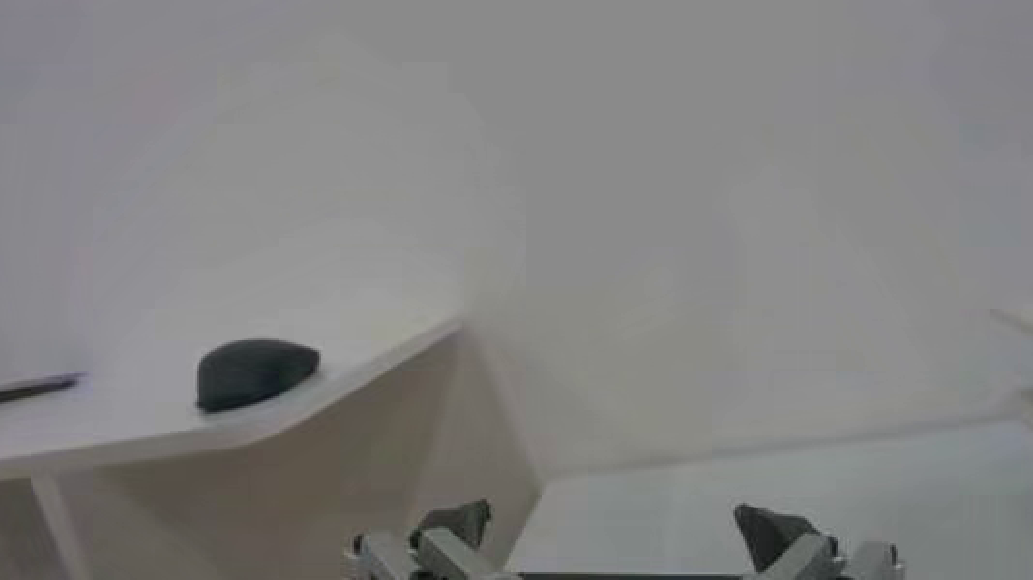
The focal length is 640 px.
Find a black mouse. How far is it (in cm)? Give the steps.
Location: (256, 366)
Endpoints: (197, 382), (320, 358)
Size in the image = sqrt((320 - 197)**2 + (382 - 358)**2) = 125 px
True size ~ 9.0 cm
Distance = focal length * true size / size in the image = 640 * 9.0 / 125 = 46.1 cm
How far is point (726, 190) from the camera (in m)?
0.62
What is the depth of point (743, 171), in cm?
61.5
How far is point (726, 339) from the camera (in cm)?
66.2
